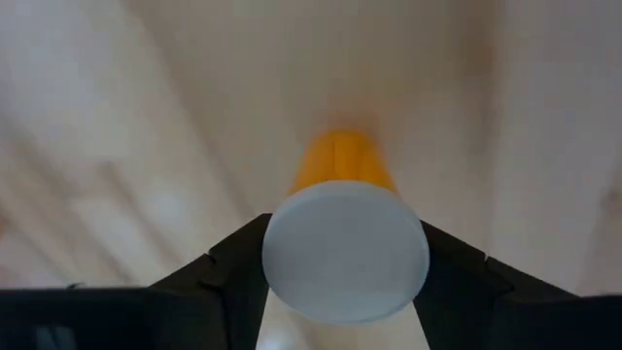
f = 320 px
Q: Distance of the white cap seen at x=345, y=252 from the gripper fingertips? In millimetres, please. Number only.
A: 32
